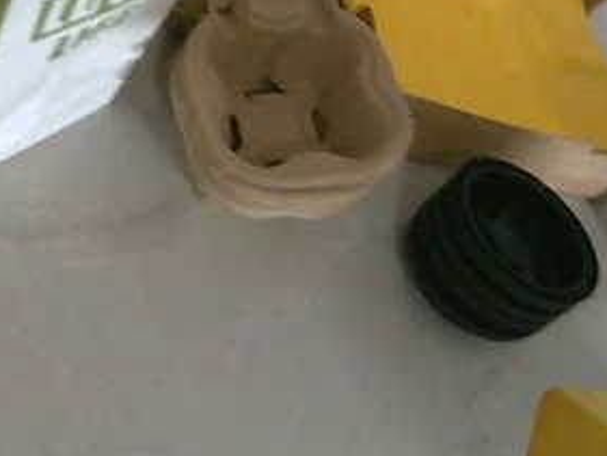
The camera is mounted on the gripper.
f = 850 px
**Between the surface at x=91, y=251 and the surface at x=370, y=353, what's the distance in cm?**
~15.5 cm

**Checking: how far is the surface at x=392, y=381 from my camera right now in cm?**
46.2 cm.

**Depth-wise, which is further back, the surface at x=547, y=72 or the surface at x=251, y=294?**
The surface at x=547, y=72 is more distant.

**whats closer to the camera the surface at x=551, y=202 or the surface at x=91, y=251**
The surface at x=91, y=251 sits closer.

